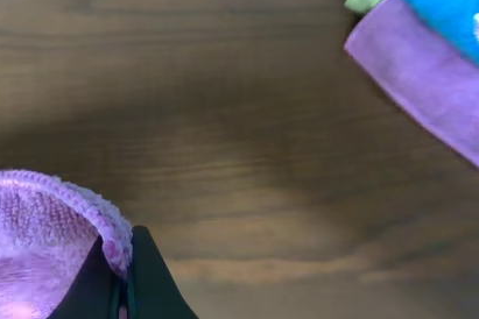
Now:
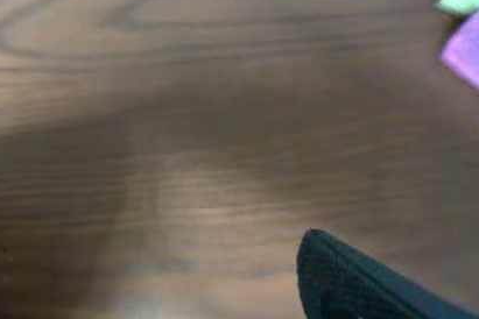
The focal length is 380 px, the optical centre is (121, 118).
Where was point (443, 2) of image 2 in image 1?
[348, 3]
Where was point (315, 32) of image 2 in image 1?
[247, 22]
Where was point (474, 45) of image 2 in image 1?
[366, 39]
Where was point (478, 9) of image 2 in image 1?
[371, 9]
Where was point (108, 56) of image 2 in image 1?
[71, 37]
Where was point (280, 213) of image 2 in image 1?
[208, 171]
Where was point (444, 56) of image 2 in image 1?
[345, 46]
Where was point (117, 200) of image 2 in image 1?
[74, 160]
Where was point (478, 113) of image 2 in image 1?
[366, 93]
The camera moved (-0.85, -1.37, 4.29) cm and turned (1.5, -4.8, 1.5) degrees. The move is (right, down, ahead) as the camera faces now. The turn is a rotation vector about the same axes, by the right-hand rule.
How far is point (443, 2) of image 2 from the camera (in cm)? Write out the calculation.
In image 1: (348, 3)
Lens distortion: small
Corrected for the turn = (348, 3) rotated by (-1.5, 4.8, -1.5) degrees = (388, 1)
Disparity in x = 388 − 443 = -55 px
Pixels from centre = 388 − 121 = 267 px
Depth = (focal length × move right − pixels from centre × move ahead) / disparity = (380 × (-0.85) − 267 × 4.29) / (-55) = (-323 − 1145.43) / (-55) = -1468.43 / (-55) = 26.7 cm
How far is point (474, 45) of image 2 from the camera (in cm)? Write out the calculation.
In image 1: (366, 39)
Lens distortion: too large to triangulate
Depth by eye ≈ 23.5 cm
